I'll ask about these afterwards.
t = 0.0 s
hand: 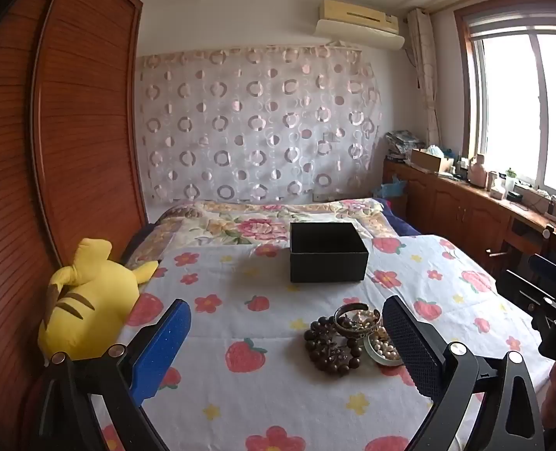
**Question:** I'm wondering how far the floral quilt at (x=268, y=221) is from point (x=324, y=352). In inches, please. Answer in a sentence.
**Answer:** The actual distance between point (x=324, y=352) and the floral quilt at (x=268, y=221) is close to 43.7 in.

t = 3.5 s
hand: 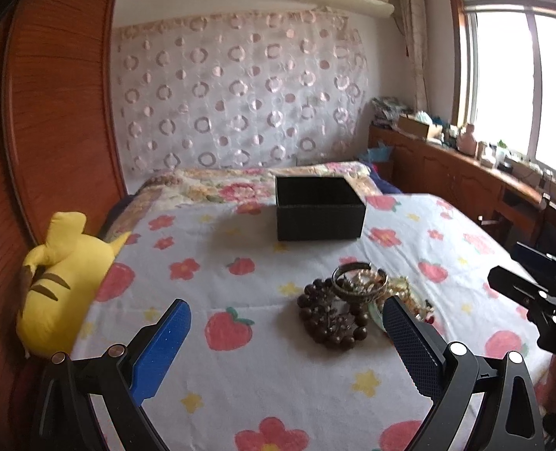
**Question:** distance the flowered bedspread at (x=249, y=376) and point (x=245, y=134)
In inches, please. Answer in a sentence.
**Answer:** Point (x=245, y=134) lies at a distance from the flowered bedspread at (x=249, y=376) of about 81.0 in.

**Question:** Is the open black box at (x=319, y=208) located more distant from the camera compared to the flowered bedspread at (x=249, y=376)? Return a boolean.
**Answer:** True

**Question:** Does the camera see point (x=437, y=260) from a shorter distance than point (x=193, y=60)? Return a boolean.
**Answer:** True

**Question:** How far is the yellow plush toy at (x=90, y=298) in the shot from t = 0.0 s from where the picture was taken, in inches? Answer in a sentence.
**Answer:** The image puts the yellow plush toy at (x=90, y=298) in the shot from t = 0.0 s at a depth of 17.7 in.

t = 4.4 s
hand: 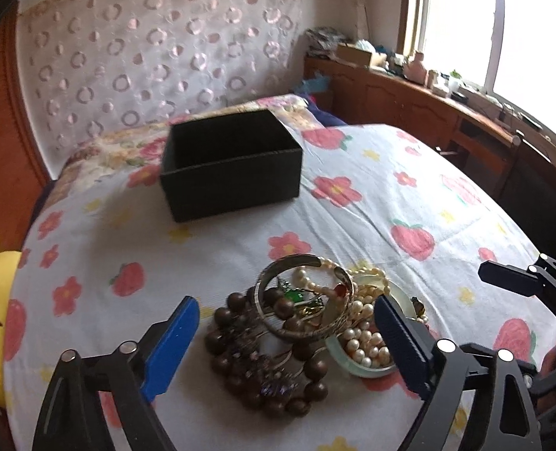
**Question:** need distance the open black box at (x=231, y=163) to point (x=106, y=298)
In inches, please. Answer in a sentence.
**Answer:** The distance from the open black box at (x=231, y=163) to point (x=106, y=298) is 6.2 in.

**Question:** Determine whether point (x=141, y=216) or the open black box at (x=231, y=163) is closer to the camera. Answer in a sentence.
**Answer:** From the camera's viewpoint, the closer of point (x=141, y=216) and the open black box at (x=231, y=163) is the open black box at (x=231, y=163).

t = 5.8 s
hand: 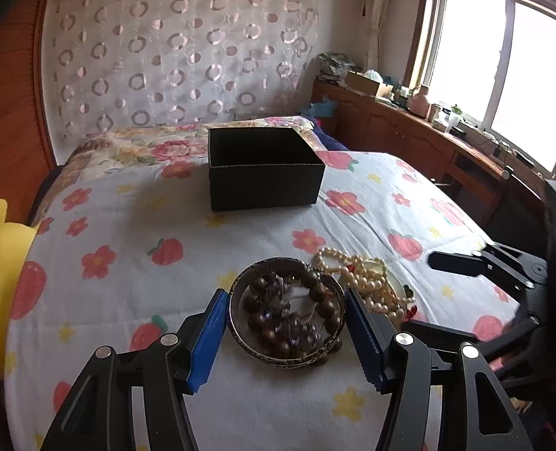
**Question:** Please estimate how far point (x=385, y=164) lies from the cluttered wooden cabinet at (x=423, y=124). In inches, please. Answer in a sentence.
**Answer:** Point (x=385, y=164) and the cluttered wooden cabinet at (x=423, y=124) are 43.0 in apart.

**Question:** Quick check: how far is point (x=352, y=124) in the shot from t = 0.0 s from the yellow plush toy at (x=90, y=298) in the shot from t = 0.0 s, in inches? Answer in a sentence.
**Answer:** A string stretched from point (x=352, y=124) in the shot from t = 0.0 s to the yellow plush toy at (x=90, y=298) in the shot from t = 0.0 s would measure 89.3 in.

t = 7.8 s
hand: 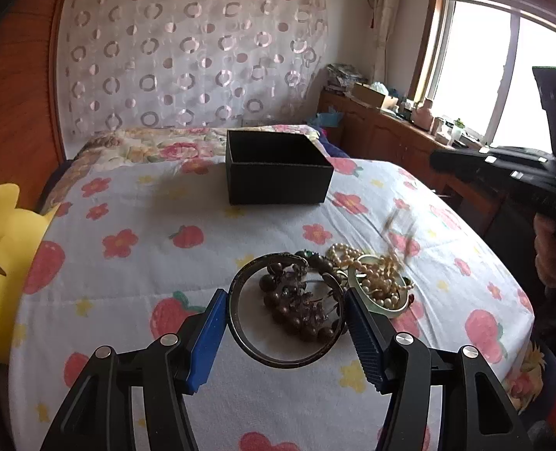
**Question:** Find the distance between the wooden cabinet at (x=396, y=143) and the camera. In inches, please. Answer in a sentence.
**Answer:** In this image, the depth of the wooden cabinet at (x=396, y=143) is roughly 56.2 in.

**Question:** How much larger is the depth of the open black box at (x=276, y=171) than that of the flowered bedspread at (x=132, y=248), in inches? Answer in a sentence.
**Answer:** The front-to-back separation from the flowered bedspread at (x=132, y=248) back to the open black box at (x=276, y=171) is 2.3 in.

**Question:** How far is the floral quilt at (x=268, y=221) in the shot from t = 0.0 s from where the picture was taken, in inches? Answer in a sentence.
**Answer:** The floral quilt at (x=268, y=221) in the shot from t = 0.0 s is at a depth of 52.4 in.

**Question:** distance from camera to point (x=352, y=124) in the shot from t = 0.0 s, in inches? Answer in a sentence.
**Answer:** Along the camera's viewing axis, point (x=352, y=124) in the shot from t = 0.0 s is 79.9 in out.

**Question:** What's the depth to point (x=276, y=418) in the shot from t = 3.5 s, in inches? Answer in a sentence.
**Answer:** The estimated depth of point (x=276, y=418) in the shot from t = 3.5 s from the camera is 5.5 in.

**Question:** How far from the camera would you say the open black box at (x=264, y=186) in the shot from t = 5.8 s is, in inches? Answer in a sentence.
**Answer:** Along the camera's viewing axis, the open black box at (x=264, y=186) in the shot from t = 5.8 s is 10.0 in out.

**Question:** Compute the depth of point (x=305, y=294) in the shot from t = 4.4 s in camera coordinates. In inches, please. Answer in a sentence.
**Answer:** Point (x=305, y=294) in the shot from t = 4.4 s has a depth from the camera of 6.5 in.

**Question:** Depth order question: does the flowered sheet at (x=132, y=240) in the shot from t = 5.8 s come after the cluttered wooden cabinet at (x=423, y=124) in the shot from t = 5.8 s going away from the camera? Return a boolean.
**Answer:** False

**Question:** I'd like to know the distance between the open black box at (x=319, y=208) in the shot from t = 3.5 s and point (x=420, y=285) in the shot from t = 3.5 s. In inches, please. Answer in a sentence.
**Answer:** As the crow flies, the open black box at (x=319, y=208) in the shot from t = 3.5 s to point (x=420, y=285) in the shot from t = 3.5 s is 6.7 in.

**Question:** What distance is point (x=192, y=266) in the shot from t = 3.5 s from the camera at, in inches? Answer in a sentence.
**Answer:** The camera is separated from point (x=192, y=266) in the shot from t = 3.5 s by 11.8 in.

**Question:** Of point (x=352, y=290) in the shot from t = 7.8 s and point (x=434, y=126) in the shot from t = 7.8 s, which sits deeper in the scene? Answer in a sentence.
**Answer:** From the camera's viewpoint, the farther of point (x=352, y=290) in the shot from t = 7.8 s and point (x=434, y=126) in the shot from t = 7.8 s is point (x=434, y=126) in the shot from t = 7.8 s.

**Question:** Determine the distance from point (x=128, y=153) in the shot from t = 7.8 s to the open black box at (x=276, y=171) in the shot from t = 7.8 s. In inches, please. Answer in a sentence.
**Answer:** The vector from point (x=128, y=153) in the shot from t = 7.8 s to the open black box at (x=276, y=171) in the shot from t = 7.8 s has a length of 38.0 in.

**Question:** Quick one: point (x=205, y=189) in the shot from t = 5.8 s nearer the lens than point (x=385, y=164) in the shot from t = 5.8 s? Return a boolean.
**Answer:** True

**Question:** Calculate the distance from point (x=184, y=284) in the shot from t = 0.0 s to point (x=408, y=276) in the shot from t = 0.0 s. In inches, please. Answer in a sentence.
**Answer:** The estimated distance from point (x=408, y=276) in the shot from t = 0.0 s to point (x=184, y=284) in the shot from t = 0.0 s is 15.7 in.

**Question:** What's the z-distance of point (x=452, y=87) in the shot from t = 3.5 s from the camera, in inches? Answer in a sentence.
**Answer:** Point (x=452, y=87) in the shot from t = 3.5 s is at a depth of 53.7 in.

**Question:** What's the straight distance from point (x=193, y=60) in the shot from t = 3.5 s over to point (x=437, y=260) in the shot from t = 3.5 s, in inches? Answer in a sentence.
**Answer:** A straight line from point (x=193, y=60) in the shot from t = 3.5 s to point (x=437, y=260) in the shot from t = 3.5 s would be 84.1 in long.

